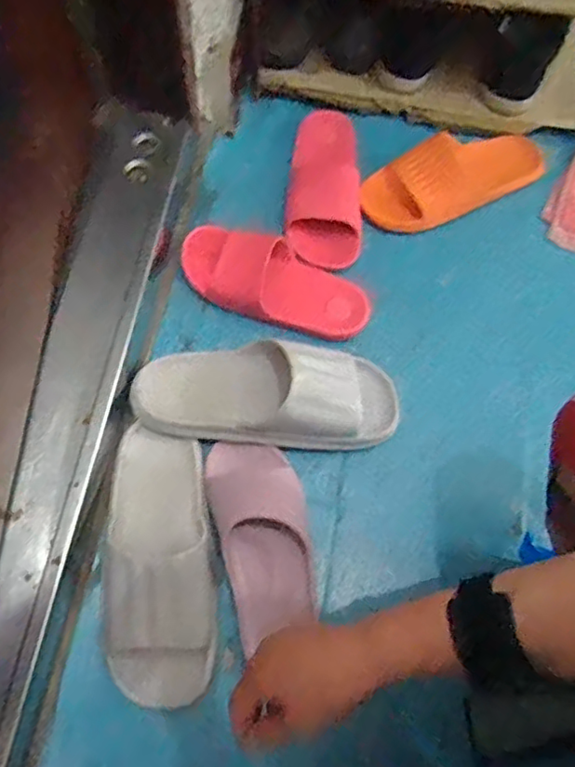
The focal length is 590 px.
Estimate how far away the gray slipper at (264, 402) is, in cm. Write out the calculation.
Opposite edges: (131, 381), (399, 407)
Actual size parallel to the image plane ≈ 28.9 cm
Size in the image = √((399 - 131)² + (407 - 381)²) = 269 px
Depth = focal length × actual size / size in the image = 590 × 28.9 / 269 = 63.4 cm
